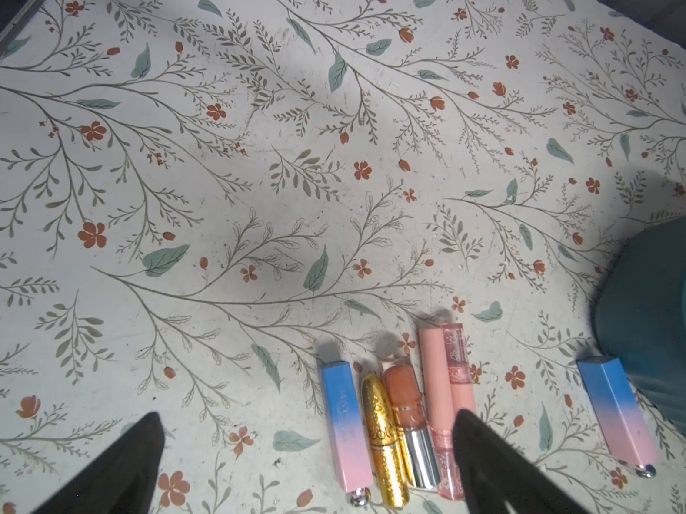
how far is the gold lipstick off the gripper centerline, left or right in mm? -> right 51
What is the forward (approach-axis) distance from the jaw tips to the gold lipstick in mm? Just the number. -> 58
